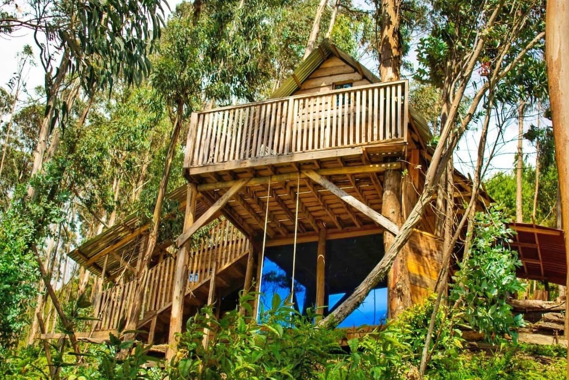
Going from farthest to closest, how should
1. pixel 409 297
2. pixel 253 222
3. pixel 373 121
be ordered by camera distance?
pixel 253 222
pixel 373 121
pixel 409 297

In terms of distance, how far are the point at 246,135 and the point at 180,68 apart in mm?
4248

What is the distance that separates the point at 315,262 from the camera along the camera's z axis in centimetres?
1202

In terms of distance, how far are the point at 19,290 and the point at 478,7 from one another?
30.5ft

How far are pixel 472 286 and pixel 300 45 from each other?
20120mm

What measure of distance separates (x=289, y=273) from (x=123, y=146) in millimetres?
8490

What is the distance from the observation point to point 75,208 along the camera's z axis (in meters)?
26.1

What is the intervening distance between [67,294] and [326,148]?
25371 millimetres

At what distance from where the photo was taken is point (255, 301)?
486 inches

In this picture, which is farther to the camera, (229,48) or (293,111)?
(229,48)

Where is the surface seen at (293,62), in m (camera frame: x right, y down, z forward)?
(0.36, -5.31, 24.64)

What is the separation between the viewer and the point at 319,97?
10587 millimetres

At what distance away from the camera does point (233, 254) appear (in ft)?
42.9

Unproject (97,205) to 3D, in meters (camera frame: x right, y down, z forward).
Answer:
(-6.43, 0.55, 20.24)

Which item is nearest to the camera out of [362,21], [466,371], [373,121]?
[466,371]

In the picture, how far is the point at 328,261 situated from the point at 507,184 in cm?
1479

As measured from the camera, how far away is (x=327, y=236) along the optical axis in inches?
477

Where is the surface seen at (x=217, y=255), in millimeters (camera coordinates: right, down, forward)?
(-1497, 1470, 13218)

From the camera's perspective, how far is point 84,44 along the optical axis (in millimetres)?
7241

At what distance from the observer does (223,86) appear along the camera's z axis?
48.1ft

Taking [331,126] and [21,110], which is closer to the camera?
[331,126]

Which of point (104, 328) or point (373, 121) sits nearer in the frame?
point (373, 121)

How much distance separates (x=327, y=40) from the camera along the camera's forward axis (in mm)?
12651
